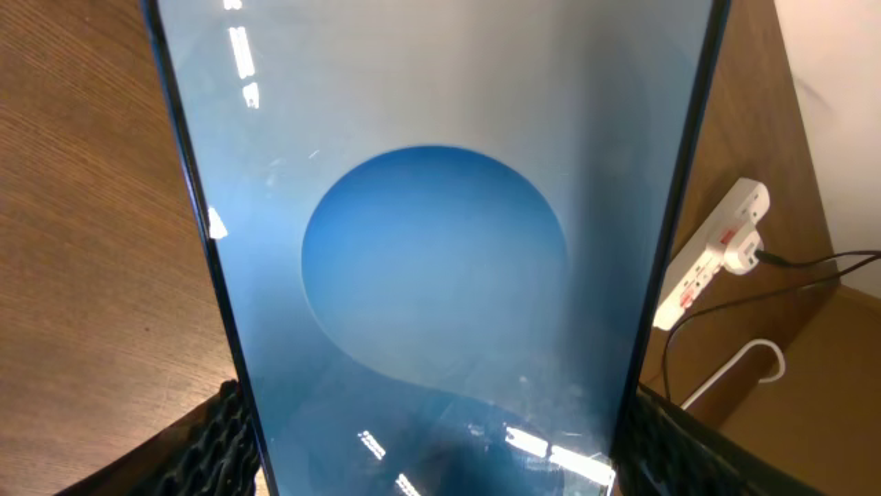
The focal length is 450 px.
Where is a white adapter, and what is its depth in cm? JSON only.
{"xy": [723, 245], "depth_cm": 51.3}
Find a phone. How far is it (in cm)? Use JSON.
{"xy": [435, 143], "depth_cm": 7.4}
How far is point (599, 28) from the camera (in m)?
0.07
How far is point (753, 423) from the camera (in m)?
0.82
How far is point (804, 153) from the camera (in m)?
0.59
